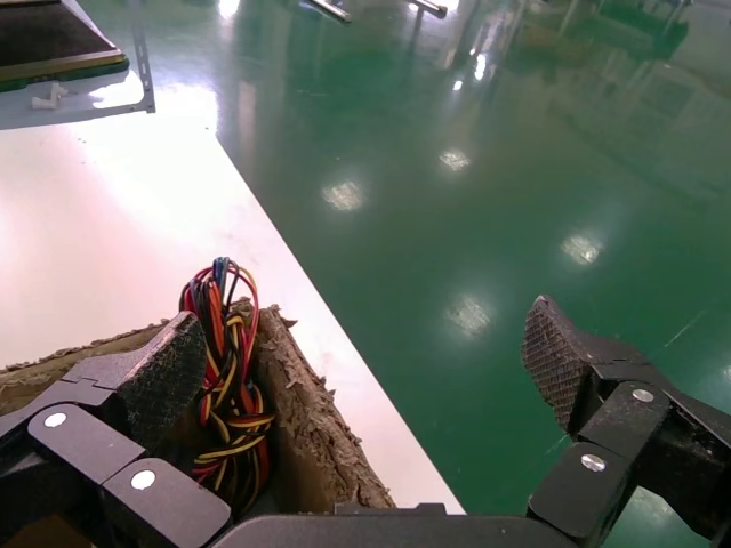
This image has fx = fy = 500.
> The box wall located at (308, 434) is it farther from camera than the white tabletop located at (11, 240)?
no
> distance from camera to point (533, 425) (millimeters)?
~1373 millimeters
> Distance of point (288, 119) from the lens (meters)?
~2.309 meters
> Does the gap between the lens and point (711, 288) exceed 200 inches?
no
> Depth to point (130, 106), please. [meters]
~1.369 meters
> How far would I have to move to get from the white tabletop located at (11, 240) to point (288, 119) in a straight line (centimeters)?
~182.7 centimeters
